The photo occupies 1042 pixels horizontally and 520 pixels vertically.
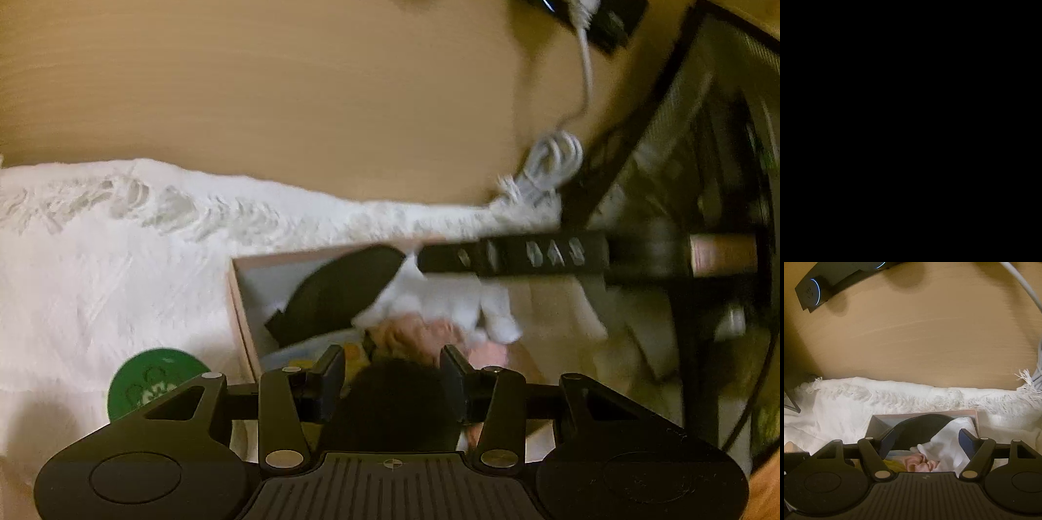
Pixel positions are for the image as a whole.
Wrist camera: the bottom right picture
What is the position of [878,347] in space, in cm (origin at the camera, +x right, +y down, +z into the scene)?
(-6.9, -8.6, 27.9)

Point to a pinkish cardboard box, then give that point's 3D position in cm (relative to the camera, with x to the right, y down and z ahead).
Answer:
(975, 419), at (10.1, 4.7, 22.5)

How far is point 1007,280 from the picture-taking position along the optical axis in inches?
4.98

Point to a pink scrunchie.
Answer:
(920, 464)

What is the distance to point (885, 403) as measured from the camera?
1.011 feet

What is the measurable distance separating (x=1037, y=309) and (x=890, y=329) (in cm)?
24.4

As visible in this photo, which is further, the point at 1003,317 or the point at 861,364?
the point at 861,364

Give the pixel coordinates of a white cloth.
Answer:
(948,440)

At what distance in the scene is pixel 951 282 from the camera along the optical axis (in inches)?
6.35

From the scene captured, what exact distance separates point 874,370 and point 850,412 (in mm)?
119

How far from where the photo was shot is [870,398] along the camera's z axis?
0.318 meters

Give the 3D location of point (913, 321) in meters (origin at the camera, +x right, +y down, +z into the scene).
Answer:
(-0.001, -0.113, 0.222)

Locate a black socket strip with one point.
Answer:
(813, 294)

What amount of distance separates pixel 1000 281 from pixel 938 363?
0.176m

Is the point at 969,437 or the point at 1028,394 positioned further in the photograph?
the point at 1028,394

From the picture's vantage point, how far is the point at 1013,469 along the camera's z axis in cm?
4.9

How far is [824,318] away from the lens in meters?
0.262

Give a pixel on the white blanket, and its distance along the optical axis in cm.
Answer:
(845, 413), 34.2 cm

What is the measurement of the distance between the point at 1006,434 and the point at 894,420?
21.2 centimetres

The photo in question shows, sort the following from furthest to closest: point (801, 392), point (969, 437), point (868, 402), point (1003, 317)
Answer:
point (801, 392), point (868, 402), point (1003, 317), point (969, 437)

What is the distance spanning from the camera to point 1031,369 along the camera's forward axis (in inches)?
7.57

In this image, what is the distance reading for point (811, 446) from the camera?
0.352m
